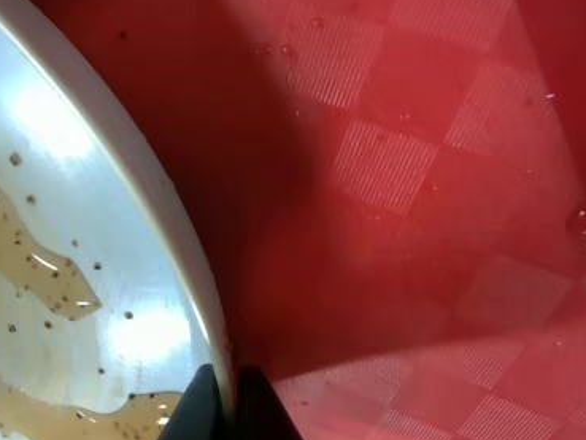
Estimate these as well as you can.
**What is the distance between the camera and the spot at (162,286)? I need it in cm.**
around 8.7 centimetres

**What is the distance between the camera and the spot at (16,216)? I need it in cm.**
around 8.8 centimetres

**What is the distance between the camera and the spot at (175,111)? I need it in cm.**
around 7.8 centimetres

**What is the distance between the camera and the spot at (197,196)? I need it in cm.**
around 8.4 centimetres

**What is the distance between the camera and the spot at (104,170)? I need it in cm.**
around 7.9 centimetres

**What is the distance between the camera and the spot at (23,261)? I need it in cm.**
around 9.3 centimetres

